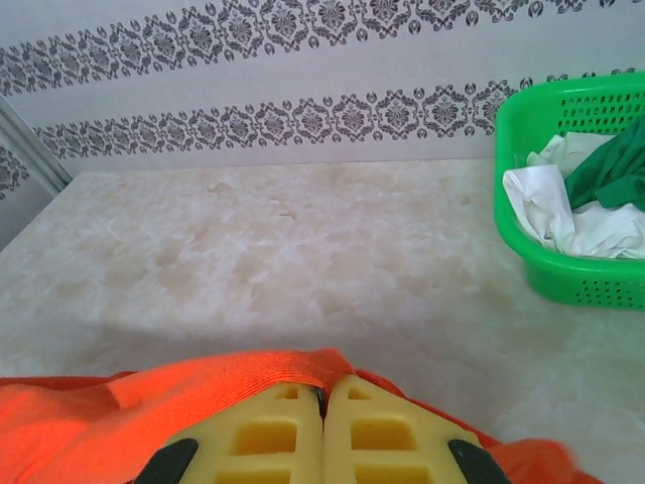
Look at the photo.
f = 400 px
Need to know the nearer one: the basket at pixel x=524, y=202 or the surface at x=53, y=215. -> the basket at pixel x=524, y=202
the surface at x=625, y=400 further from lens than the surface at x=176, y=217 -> no
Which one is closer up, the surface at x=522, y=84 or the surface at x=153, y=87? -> the surface at x=522, y=84
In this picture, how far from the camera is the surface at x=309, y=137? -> 0.575 meters
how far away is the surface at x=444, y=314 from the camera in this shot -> 0.383 meters
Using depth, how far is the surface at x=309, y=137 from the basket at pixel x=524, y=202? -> 0.333 meters
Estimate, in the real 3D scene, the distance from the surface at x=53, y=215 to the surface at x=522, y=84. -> 0.761 meters
